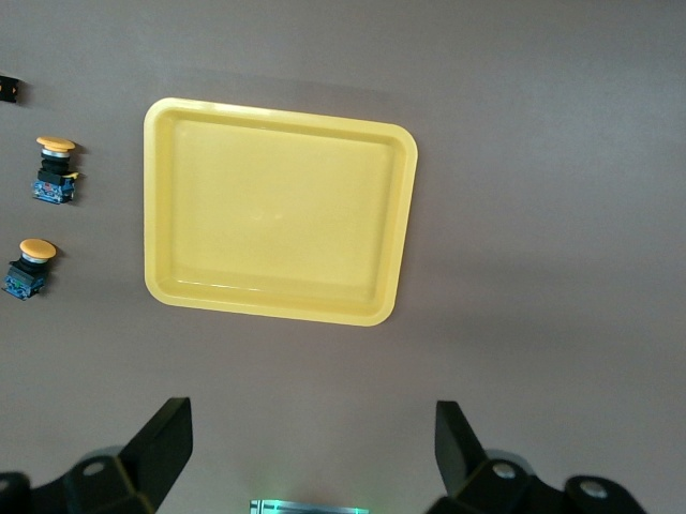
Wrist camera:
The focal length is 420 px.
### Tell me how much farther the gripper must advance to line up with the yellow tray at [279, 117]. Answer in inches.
14.3

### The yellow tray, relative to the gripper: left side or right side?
left

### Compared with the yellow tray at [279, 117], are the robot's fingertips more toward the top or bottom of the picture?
bottom

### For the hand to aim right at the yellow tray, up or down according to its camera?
up

